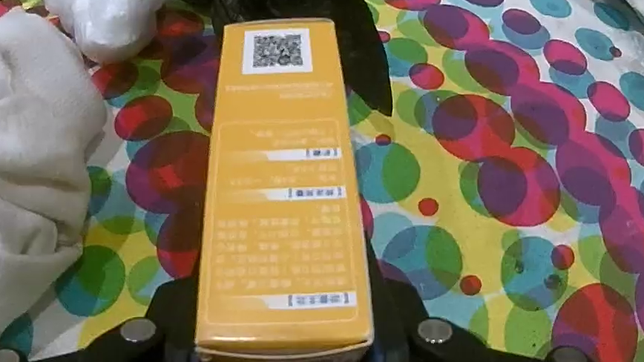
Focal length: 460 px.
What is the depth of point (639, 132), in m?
0.149
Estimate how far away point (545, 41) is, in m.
0.187
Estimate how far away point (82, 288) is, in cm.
12.8
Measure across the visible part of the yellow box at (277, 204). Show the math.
True size: about 3.0 cm
Endpoints: (205, 204), (358, 204)
Size in pixels = 358 - 205 = 153 px
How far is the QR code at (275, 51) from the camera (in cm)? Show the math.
True size: about 1.7 cm
Endpoints: (244, 52), (310, 50)
Size in pixels = sqrt((310 - 244)^2 + (52 - 50)^2) = 66 px
Depth = focal length * true size / size in pixels = 460 * 1.7 / 66 = 11.8 cm
